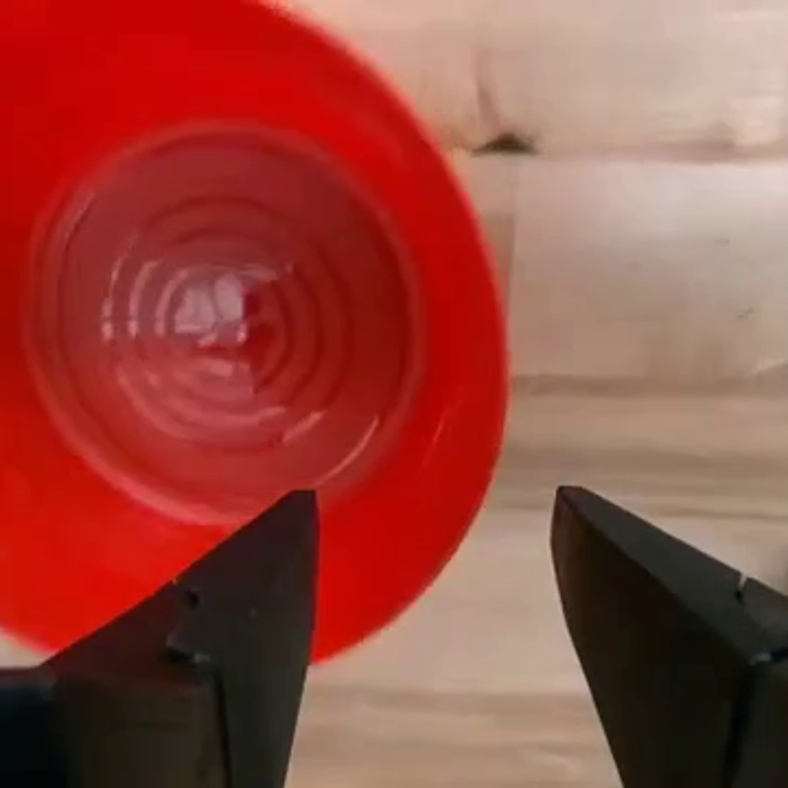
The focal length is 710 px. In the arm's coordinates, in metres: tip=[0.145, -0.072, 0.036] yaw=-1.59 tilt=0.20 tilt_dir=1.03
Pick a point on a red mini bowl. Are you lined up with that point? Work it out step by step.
Red mini bowl: pixel (156, 320)
Where the gripper would land: (461, 446)
Error right in the image: about -0.070 m
Error up in the image: about 0.022 m
Image right, in the arm's axes = (cos(yaw), sin(yaw)) = (cos(-1.59), sin(-1.59)) = (-0.019, -1.000)
Image up, in the arm's axes = (-sin(yaw), cos(yaw)) = (1.000, -0.019)
Move = error right * image right + error up * image up = -0.070 * (-0.019, -1.000) + 0.022 * (1.000, -0.019) = (0.023, 0.070) m
New position = tip + move = (0.145, -0.072) + (0.023, 0.070) = (0.168, -0.002) m
Distance to move = sqrt(0.023^2 + 0.070^2) = 0.074 m
Lined up (within 0.02 m)? 0.074 >= 0.02, so no
